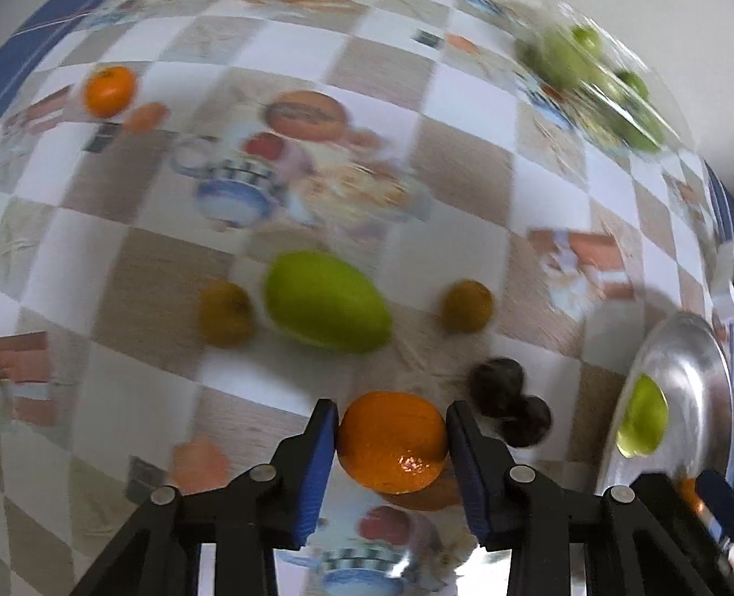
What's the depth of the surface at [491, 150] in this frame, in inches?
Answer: Approx. 7.8 inches
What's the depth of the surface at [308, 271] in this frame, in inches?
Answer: Approx. 5.0 inches
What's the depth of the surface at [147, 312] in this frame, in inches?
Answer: Approx. 5.6 inches
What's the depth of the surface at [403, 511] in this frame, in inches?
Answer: Approx. 5.5 inches
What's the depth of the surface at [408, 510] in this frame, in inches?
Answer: Approx. 5.6 inches
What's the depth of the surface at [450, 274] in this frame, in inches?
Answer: Approx. 6.8 inches
